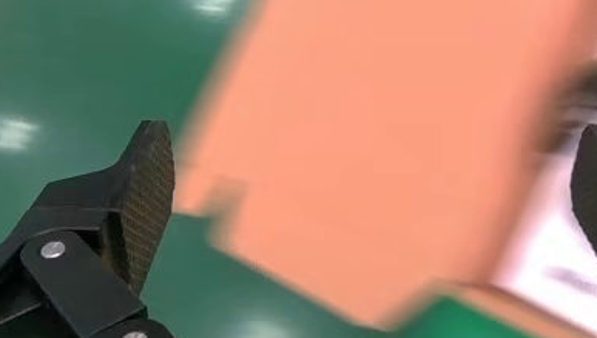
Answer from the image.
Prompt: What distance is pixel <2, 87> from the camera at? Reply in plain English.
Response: The picture puts pixel <2, 87> at a depth of 728 mm.

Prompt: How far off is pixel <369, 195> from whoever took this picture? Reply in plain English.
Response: The estimated depth of pixel <369, 195> from the camera is 393 mm.

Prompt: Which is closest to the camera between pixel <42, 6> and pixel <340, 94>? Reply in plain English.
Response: In the comparison between pixel <42, 6> and pixel <340, 94>, the closer to the camera is pixel <340, 94>.

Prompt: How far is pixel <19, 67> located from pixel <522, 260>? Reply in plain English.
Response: The distance of pixel <19, 67> from pixel <522, 260> is about 566 mm.

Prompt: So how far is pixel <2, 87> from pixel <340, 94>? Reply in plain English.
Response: The distance of pixel <2, 87> from pixel <340, 94> is about 456 mm.

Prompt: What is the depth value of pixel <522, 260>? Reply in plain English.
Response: In camera coordinates, pixel <522, 260> has a depth of 374 mm.

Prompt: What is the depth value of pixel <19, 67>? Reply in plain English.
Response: Along the camera's viewing axis, pixel <19, 67> is 719 mm out.

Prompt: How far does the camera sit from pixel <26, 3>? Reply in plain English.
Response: Pixel <26, 3> sits 744 mm from the camera.

